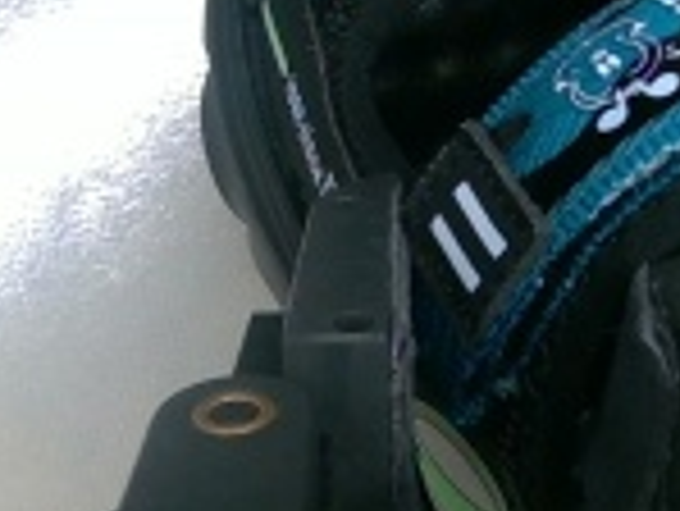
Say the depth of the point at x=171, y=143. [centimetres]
Approximately 20.4 cm.

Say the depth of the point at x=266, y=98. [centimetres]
Approximately 13.2 cm.

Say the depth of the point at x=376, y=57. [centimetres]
Approximately 11.5 cm.

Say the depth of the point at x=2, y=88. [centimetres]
Approximately 20.3 cm.

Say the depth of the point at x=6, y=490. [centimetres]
Approximately 20.0 cm.

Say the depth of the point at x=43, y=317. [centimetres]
Approximately 20.1 cm.

